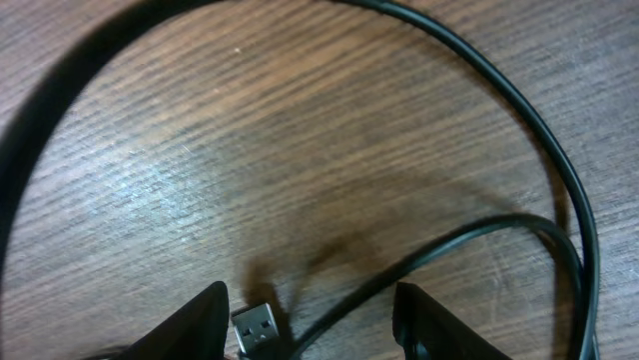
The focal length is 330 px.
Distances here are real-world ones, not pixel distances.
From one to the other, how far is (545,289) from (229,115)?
0.107 metres

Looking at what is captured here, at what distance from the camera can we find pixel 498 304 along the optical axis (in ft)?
0.318

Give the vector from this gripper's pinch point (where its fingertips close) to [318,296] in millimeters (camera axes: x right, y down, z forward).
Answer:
(1, 2, 7)

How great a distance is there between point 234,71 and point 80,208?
0.068m

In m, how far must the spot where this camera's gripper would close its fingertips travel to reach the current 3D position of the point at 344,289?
0.011

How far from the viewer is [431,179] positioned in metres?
0.093

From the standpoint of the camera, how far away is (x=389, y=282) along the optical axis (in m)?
0.099

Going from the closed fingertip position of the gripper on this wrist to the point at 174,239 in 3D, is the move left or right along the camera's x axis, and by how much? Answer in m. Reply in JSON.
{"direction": "left", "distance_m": 0.046}

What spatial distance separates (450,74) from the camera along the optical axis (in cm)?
8.9

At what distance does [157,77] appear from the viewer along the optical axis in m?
0.097

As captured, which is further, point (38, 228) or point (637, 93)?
point (38, 228)

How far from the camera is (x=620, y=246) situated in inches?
3.58

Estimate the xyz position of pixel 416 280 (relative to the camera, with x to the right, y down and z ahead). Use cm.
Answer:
(3.1, 3.1, 9.8)

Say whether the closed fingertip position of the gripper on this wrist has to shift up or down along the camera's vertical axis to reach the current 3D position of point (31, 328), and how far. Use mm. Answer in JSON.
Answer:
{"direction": "down", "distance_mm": 18}

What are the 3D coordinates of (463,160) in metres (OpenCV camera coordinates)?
(0.042, -0.005, 0.092)

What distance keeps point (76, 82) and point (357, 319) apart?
115 millimetres

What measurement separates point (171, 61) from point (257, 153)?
3.7 cm

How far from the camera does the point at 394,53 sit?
0.089 meters

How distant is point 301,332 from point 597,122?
0.346 feet

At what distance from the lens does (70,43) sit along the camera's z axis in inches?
3.84

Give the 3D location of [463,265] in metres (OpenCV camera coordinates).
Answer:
(0.044, 0.026, 0.096)

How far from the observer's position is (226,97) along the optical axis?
0.313 ft

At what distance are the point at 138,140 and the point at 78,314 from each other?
6.6 cm

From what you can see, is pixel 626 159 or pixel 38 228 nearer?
pixel 626 159
